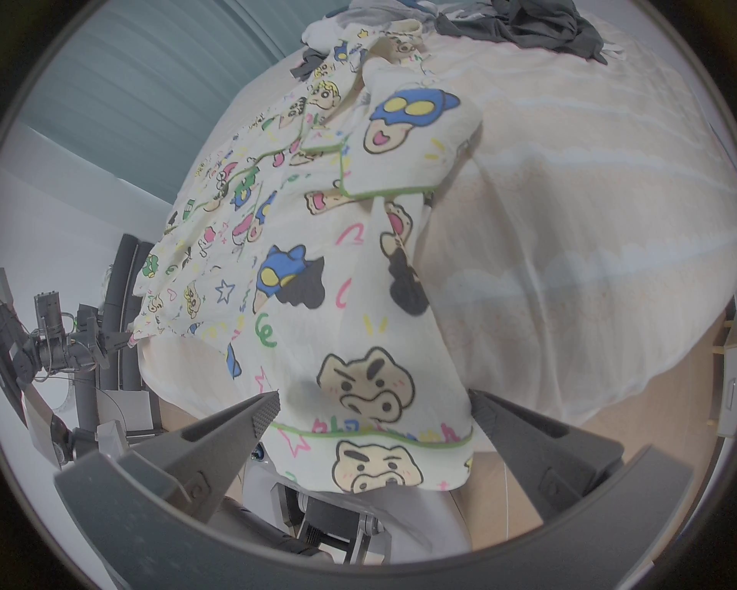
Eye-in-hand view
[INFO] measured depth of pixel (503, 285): 8.6 centimetres
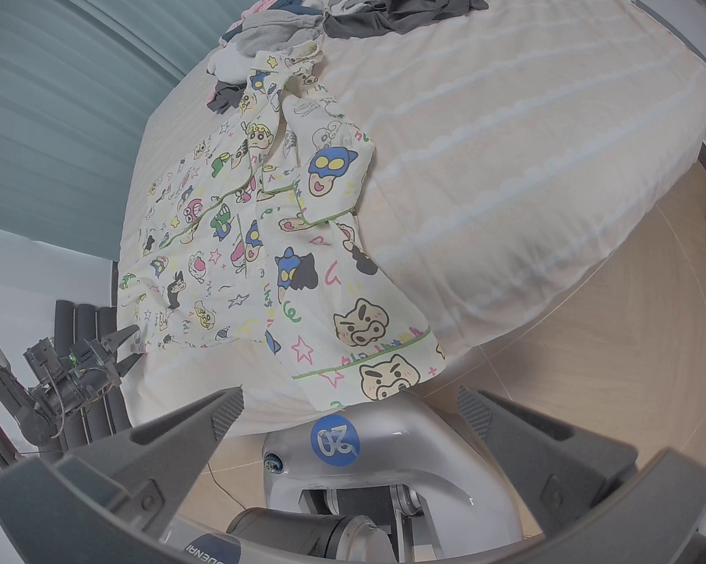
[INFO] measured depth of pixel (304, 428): 38.4 centimetres
